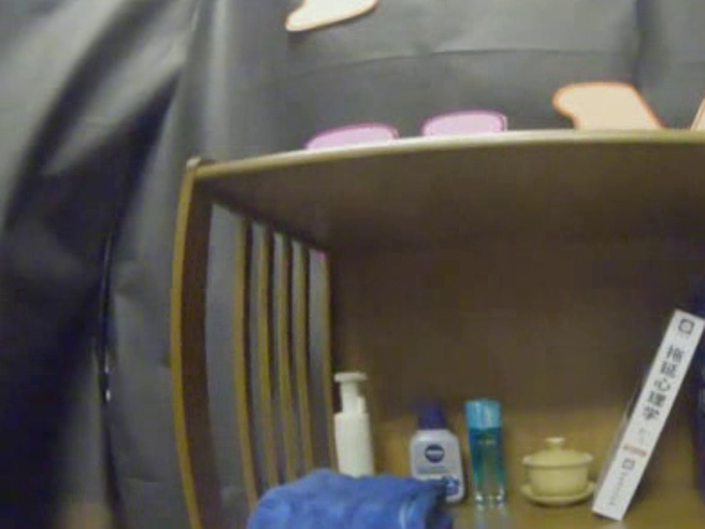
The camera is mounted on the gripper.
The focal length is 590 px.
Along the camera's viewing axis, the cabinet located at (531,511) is 56 centimetres out.
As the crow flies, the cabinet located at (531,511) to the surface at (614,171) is 42 centimetres.
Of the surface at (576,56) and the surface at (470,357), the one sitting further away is the surface at (576,56).
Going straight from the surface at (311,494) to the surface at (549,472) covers 27 centimetres.
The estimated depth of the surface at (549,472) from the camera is 57 centimetres.
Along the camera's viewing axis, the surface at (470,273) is 76 centimetres out.
